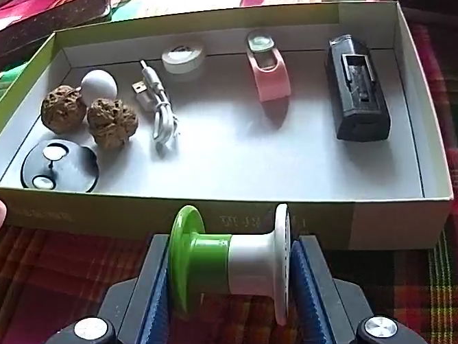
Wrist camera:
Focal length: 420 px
From the camera, how far is the green-and-white spool located at (234, 253)?
[1] 22 mm
[2] 104 mm
[3] 48 mm
[4] 10 mm
2
From the camera, how far is the black block located at (357, 93)?
[1] 93 mm
[2] 435 mm
[3] 201 mm
3
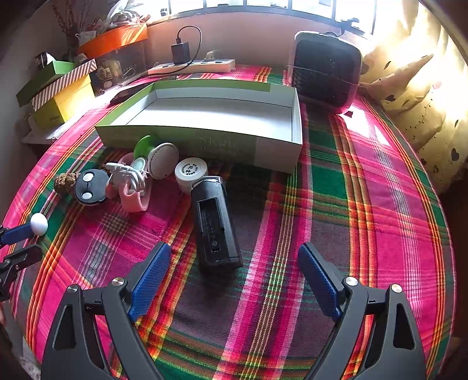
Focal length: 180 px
From the camera, how far is the white round jar located at (192, 172)?
[1] 137 mm
[2] 724 mm
[3] 415 mm
[4] 238 mm
1
From the camera, how far is the black fan located at (325, 73)?
[1] 110 mm
[2] 196 mm
2
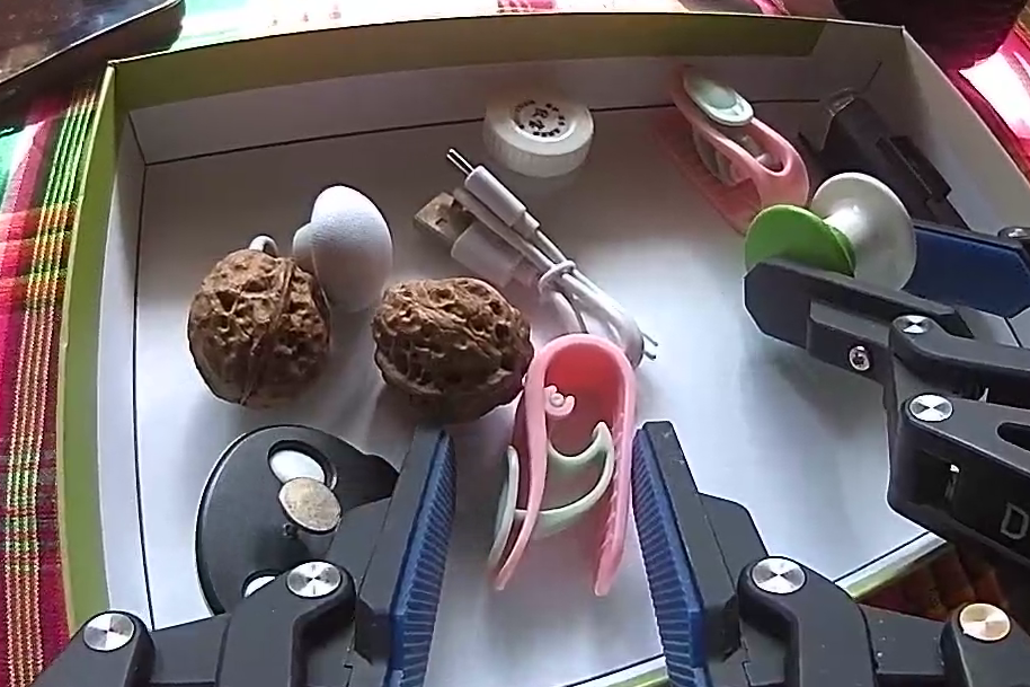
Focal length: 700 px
From the camera, how far is the cap located at (538, 138)?
[1] 627 mm
[2] 319 mm
[3] 162 mm
3
From the camera, how far is the pink clip located at (569, 463)?
[1] 72 mm
[2] 122 mm
2
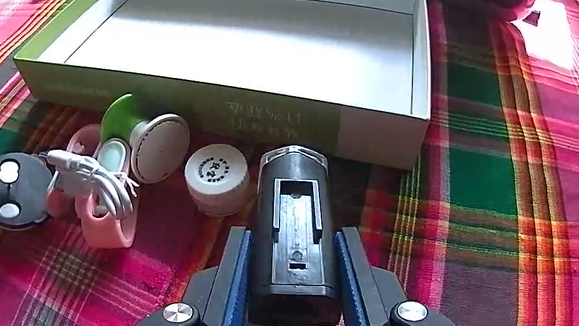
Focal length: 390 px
From the camera, how far is the white cap located at (216, 177)?
[1] 155 mm
[2] 82 mm
1
